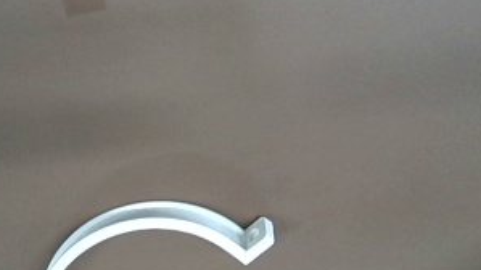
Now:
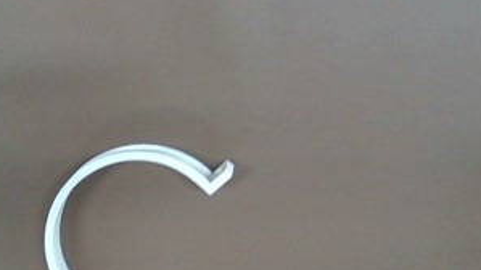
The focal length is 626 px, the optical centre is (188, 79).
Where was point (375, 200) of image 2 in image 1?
[443, 250]
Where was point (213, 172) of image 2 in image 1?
[247, 233]
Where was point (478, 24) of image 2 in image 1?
out of view
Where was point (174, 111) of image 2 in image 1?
[194, 159]
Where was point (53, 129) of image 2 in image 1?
[35, 187]
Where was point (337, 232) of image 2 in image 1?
out of view
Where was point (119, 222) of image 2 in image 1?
out of view
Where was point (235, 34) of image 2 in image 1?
[275, 58]
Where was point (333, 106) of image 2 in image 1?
[398, 144]
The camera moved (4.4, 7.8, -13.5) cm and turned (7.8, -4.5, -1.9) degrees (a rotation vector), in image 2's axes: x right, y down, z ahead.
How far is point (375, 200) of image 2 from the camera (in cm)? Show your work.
Same point in image 1: (443, 250)
Lens distortion: small
Corrected for the turn = (443, 250) rotated by (-7.8, 4.5, 1.9) degrees = (509, 364)
Disparity in y = 364 - 200 = 164 px
Pixels from centre = 364 - 79 = 285 px
Depth = (focal length * move down - pixels from centre * move ahead) / disparity = (626 * 7.8 - 285 * (-13.5)) / 164 = (4882.8 - (-3847.5)) / 164 = 8730.3 / 164 = 53.2 cm
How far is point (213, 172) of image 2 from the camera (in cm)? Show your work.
Same point in image 1: (247, 233)
Lens distortion: small
Corrected for the turn = (247, 233) rotated by (-7.8, 4.5, 1.9) degrees = (294, 332)
Disparity in y = 332 - 172 = 160 px
Pixels from centre = 332 - 79 = 253 px
Depth = (focal length * move down - pixels from centre * move ahead) / disparity = (626 * 7.8 - 253 * (-13.5)) / 160 = (4882.8 - (-3415.5)) / 160 = 8298.3 / 160 = 51.9 cm
